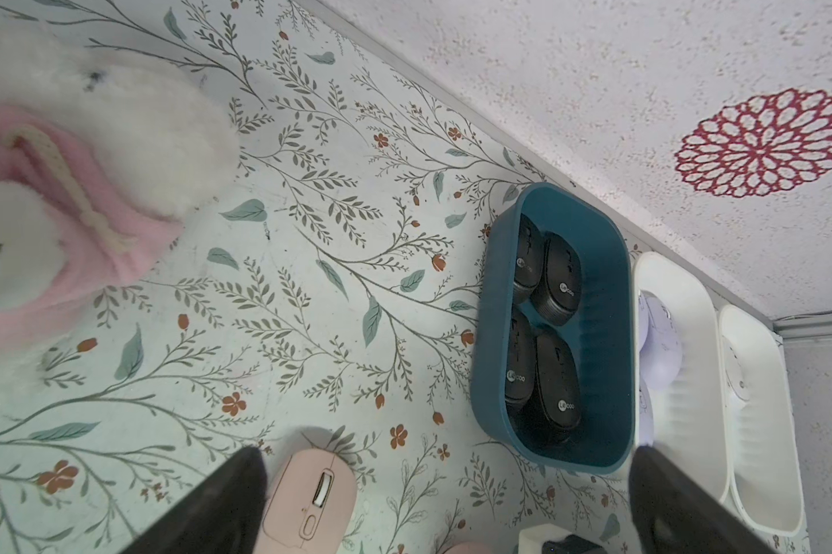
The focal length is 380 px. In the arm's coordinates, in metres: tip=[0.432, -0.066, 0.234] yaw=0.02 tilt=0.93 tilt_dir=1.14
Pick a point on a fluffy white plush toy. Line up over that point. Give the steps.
Fluffy white plush toy: at (87, 145)
Spot straight below the gripper: (296, 417)
Error right in the image ≈ -0.124 m
Error up in the image ≈ 0.119 m
Image right, in the arm's axes = (cos(yaw), sin(yaw)) = (cos(0.02), sin(0.02)) = (1.000, 0.020)
Image up, in the arm's axes = (-sin(yaw), cos(yaw)) = (-0.020, 1.000)
Move = error right × image right + error up × image up = -0.124 × (1.000, 0.020) + 0.119 × (-0.020, 1.000) = (-0.126, 0.117) m
New position = tip + move = (0.432, -0.066) + (-0.126, 0.117) = (0.306, 0.051) m
Distance to move = √((-0.126)² + 0.117²) = 0.172 m
Lined up before moving (within 0.02 m)? 0.172 ≥ 0.02, so no
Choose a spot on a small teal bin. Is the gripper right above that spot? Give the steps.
Small teal bin: at (596, 333)
Spot straight below the gripper: (296, 417)
Error right in the image ≈ 0.304 m
Error up in the image ≈ 0.074 m
Image right, in the arm's axes = (cos(yaw), sin(yaw)) = (cos(0.02), sin(0.02)) = (1.000, 0.020)
Image up, in the arm's axes = (-sin(yaw), cos(yaw)) = (-0.020, 1.000)
Move = error right × image right + error up × image up = 0.304 × (1.000, 0.020) + 0.074 × (-0.020, 1.000) = (0.303, 0.080) m
New position = tip + move = (0.432, -0.066) + (0.303, 0.080) = (0.735, 0.014) m
Distance to move = √(0.303² + 0.080²) = 0.313 m
Lined up (within 0.02 m)? 0.313 ≥ 0.02, so no
